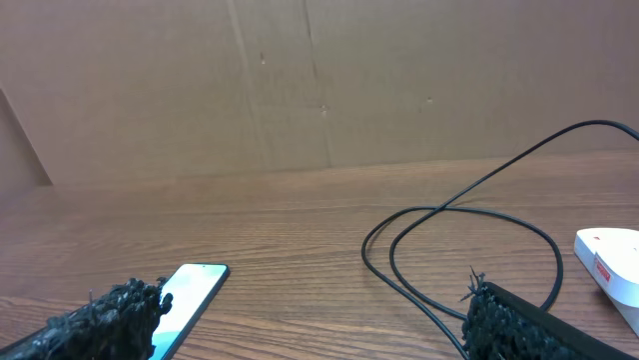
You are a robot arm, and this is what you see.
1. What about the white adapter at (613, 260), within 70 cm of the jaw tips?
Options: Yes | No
Yes
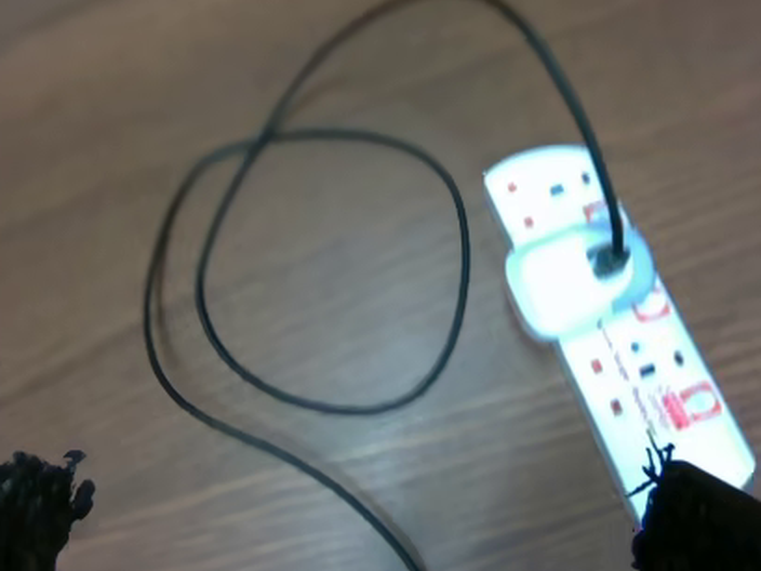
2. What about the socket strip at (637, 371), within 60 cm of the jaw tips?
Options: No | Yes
Yes
